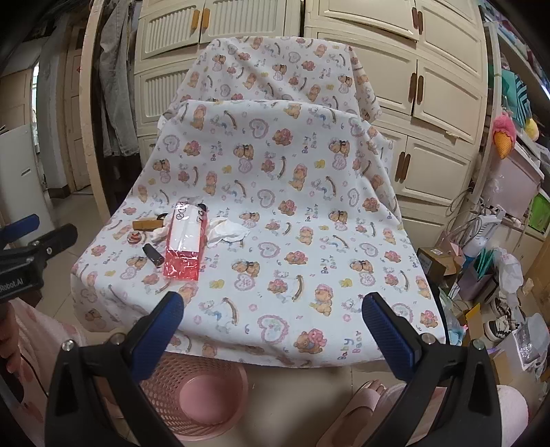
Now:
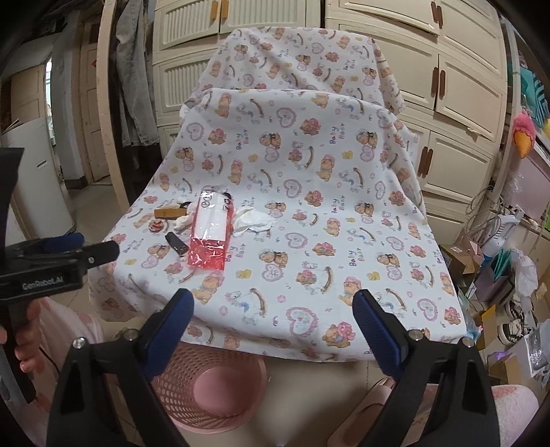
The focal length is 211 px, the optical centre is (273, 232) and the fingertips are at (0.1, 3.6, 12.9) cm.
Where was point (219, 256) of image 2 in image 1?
[193, 266]
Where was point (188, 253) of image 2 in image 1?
[164, 265]
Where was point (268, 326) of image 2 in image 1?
[241, 334]
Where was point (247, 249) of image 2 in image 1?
[220, 260]
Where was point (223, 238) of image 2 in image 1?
[197, 249]
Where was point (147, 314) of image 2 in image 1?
[128, 323]
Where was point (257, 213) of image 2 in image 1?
[230, 223]
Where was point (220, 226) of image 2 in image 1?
[194, 238]
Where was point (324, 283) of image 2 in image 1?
[295, 291]
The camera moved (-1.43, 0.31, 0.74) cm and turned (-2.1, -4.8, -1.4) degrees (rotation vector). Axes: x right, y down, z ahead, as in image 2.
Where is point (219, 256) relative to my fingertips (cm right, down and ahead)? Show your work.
Match in image 1: (193, 266)
Lens distortion: small
Without the rotation = (193, 266) rotated by (2.1, 4.8, 1.4) degrees = (212, 256)
Parallax in x = 212 − 219 = -7 px, too small to triangulate
Depth ≈ 26.0 cm
Right of the camera ≈ -6.8 cm
Down from the camera ≈ 3.0 cm
Offset = (right, down, depth) − fingertips = (-6.8, 3.0, 26.0) − (0.1, 3.6, 12.9) = (-6.9, -0.6, 13.1) cm
Would closing now pinch that exact spot? no
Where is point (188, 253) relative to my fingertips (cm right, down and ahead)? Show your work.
Match in image 1: (164, 265)
Lens distortion: too large to triangulate
Depth ≈ 25.3 cm
Right of the camera ≈ -10.8 cm
Down from the camera ≈ 2.8 cm
Offset = (right, down, depth) − fingertips = (-10.8, 2.8, 25.3) − (0.1, 3.6, 12.9) = (-10.9, -0.8, 12.4) cm
Would closing now pinch that exact spot? no
